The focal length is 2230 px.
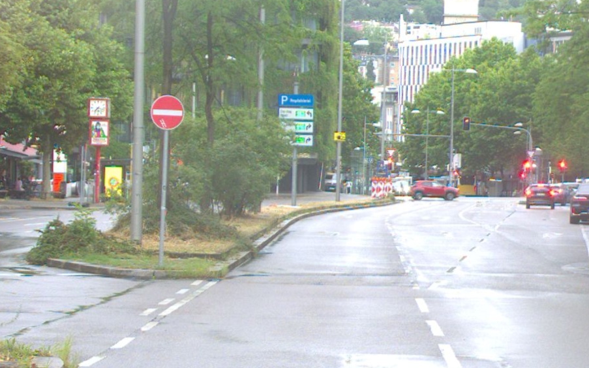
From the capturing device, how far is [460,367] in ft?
65.6

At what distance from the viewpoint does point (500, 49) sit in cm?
4293

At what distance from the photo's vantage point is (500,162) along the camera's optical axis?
141ft

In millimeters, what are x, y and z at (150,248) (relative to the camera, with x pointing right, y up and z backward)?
(-2779, -1242, -43171)

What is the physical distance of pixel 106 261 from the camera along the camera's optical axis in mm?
40443

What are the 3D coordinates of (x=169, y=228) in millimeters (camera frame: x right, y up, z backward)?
(-2752, -984, -49268)

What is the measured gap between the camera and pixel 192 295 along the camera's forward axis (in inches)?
1287

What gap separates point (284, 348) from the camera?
22177 mm

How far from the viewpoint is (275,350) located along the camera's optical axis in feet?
72.4

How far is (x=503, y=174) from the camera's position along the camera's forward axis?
42898mm

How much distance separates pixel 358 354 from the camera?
840 inches
